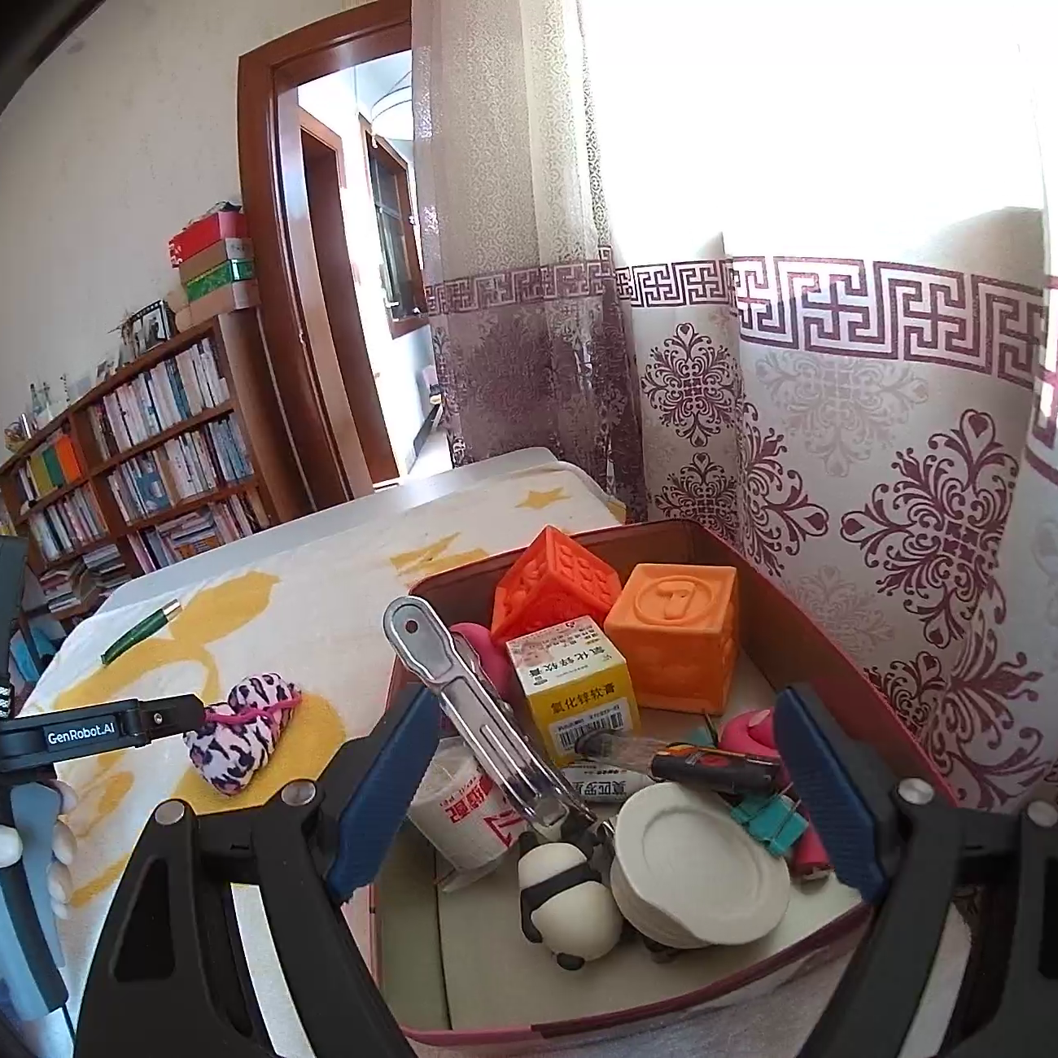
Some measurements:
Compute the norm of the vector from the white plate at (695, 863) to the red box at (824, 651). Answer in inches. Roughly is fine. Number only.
4
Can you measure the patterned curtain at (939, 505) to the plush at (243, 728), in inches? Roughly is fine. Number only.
16
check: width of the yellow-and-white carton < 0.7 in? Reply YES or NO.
NO
